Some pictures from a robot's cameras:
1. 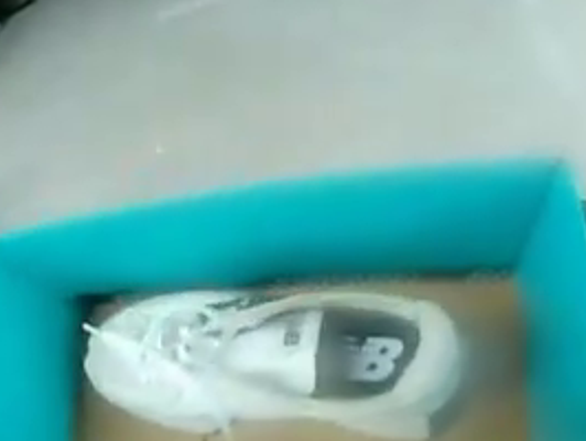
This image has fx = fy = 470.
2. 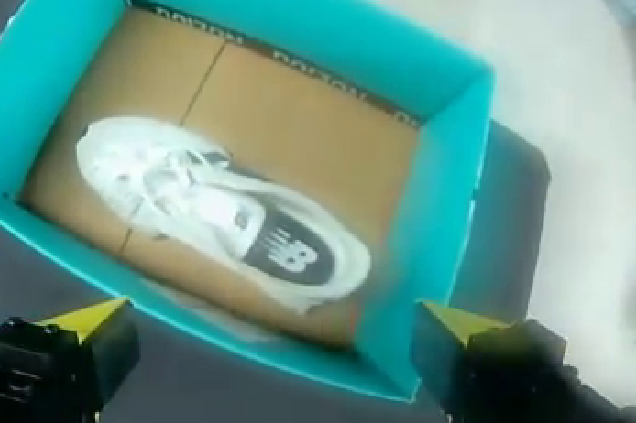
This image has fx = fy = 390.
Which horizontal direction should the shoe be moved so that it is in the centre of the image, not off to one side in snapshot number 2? right
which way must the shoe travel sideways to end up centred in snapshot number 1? right
